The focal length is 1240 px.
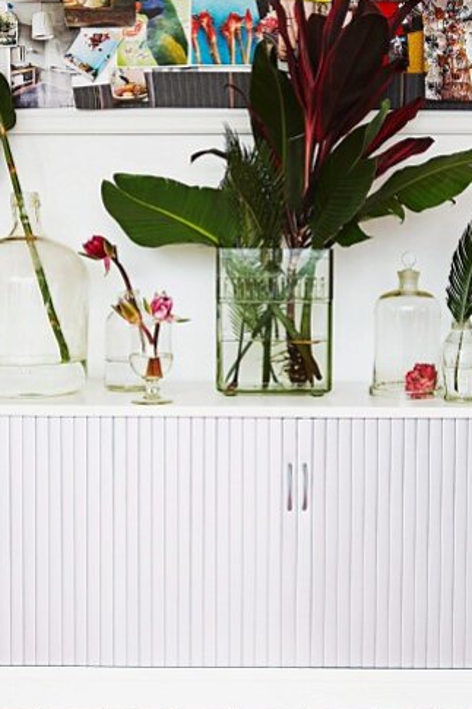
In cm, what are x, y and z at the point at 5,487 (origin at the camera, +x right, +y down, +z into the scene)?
(-49, 28, 265)

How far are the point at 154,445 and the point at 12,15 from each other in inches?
46.2

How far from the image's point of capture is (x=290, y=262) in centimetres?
271

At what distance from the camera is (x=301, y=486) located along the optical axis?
103 inches

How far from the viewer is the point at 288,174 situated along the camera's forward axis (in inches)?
107

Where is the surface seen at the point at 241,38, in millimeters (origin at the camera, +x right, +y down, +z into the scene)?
(15, -779, 3024)

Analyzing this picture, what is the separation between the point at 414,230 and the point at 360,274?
0.17m

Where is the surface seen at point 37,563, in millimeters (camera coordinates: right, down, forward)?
(-419, 438, 2655)

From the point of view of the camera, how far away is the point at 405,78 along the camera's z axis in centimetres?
302

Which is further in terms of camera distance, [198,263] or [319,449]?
[198,263]

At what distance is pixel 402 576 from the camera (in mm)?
2640

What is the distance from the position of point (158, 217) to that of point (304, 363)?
476mm

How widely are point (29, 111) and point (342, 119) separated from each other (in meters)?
0.81

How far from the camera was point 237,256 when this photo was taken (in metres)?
2.73

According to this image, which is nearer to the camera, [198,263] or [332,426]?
[332,426]

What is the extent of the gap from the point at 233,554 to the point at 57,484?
0.40 m

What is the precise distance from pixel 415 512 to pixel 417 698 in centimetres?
39

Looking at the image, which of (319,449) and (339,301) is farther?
(339,301)

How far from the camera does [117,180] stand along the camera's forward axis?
2788mm

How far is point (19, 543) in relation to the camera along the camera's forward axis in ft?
8.71

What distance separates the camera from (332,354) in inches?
115
